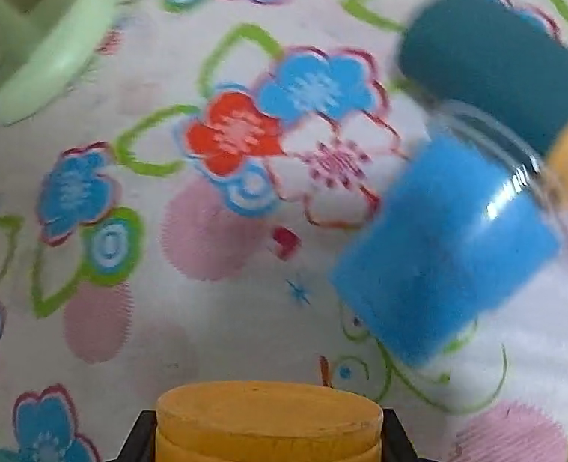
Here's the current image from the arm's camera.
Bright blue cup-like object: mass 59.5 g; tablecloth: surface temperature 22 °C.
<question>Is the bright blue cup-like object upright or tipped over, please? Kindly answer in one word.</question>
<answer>Tipped</answer>
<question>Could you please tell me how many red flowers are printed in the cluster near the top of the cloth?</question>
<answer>One red flower</answer>
<question>Is the teal cup located at <495, 69> or is the spot at pixel <144, 41> the farther one from the camera?</question>
<answer>spot at pixel <144, 41></answer>
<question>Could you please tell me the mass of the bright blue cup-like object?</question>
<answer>59.5 g</answer>
<question>distance camera the spot at pixel <480, 423>
Give it in millimeters. Digits only.</question>
<answer>169</answer>
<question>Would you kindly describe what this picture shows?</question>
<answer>A close view of a white cloth with a colourful floral print, with a bright blue cup-like object, a dark teal object, part of a pale green rounded item and an orange-yellow round-topped object at the bottom edge.</answer>
